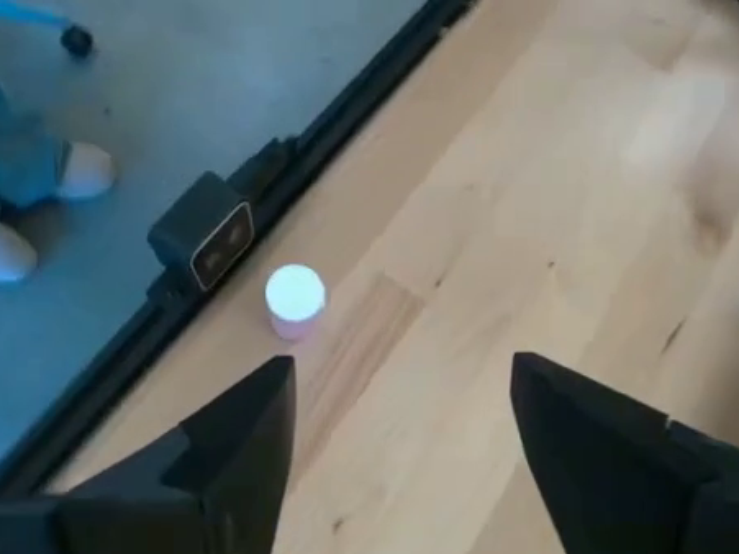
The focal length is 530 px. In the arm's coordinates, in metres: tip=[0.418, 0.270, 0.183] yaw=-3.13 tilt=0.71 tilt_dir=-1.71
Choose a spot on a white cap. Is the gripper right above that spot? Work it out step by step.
White cap: at (297, 297)
Where the gripper would land: (332, 445)
Gap right in the picture: about -0.021 m
Gap up in the picture: about 0.060 m
Picture right, in the arm's axes = (cos(yaw), sin(yaw)) = (cos(-3.13), sin(-3.13)) = (-1.000, -0.012)
Picture up, in the arm's axes = (-sin(yaw), cos(yaw)) = (0.012, -1.000)
Move = gap right * picture right + gap up * picture up = -0.021 * (-1.000, -0.012) + 0.060 * (0.012, -1.000) = (0.022, -0.060) m
New position = tip + move = (0.418, 0.270) + (0.022, -0.060) = (0.440, 0.210) m
Distance to move = sqrt(0.022^2 + (-0.060)^2) = 0.064 m
Lined up (within 0.02 m)? 0.064 >= 0.02, so no
